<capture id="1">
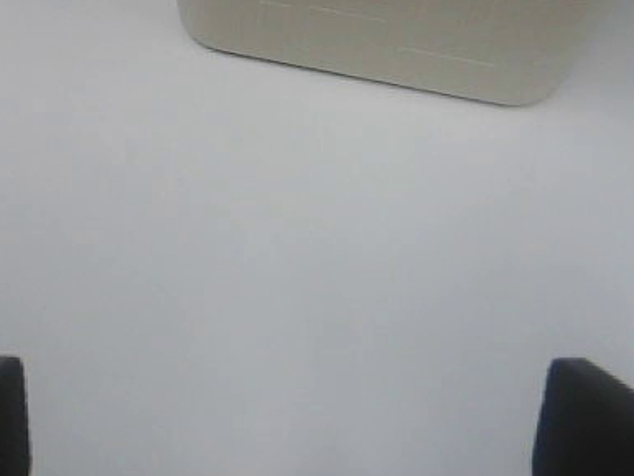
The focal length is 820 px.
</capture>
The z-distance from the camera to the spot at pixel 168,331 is 30.7cm.
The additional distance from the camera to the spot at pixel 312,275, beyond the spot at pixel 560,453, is 21.3cm.
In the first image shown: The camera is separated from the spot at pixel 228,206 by 34.2cm.
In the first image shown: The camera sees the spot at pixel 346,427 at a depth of 29.5cm.
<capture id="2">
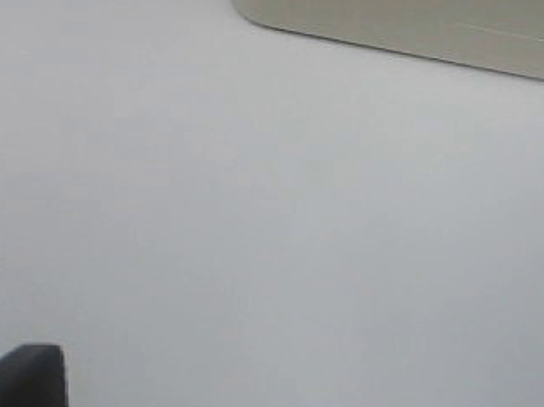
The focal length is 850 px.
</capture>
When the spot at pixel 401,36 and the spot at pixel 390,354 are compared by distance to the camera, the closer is the spot at pixel 390,354.
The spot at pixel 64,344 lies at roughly 30.5cm from the camera.
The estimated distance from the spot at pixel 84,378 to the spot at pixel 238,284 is 6.2cm.
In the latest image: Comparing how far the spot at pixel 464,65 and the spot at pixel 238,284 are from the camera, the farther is the spot at pixel 464,65.
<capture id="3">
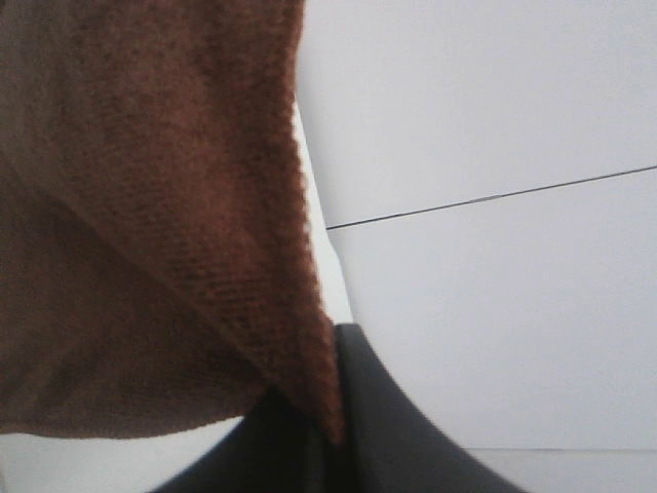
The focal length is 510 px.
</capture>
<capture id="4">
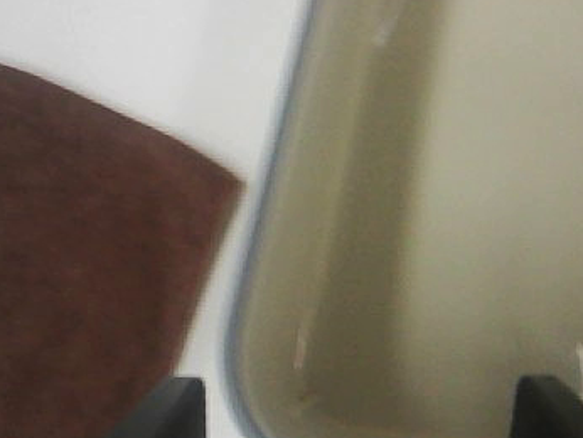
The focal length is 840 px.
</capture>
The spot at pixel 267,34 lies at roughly 45.8cm from the camera.
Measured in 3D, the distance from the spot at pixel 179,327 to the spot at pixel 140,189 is 7.3cm.
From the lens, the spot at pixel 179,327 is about 41.0cm away.
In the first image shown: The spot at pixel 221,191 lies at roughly 34.6cm from the camera.
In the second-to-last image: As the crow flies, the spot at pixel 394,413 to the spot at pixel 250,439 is 2.3cm.
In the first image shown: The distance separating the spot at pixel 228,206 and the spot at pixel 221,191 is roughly 0.8cm.
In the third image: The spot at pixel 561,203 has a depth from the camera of 63.8cm.
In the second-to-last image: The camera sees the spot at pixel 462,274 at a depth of 70.5cm.
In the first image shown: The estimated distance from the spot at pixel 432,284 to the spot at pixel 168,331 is 10.6cm.
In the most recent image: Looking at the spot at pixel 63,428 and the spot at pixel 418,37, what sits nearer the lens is the spot at pixel 63,428.
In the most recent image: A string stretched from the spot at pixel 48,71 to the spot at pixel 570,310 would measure 30.1cm.
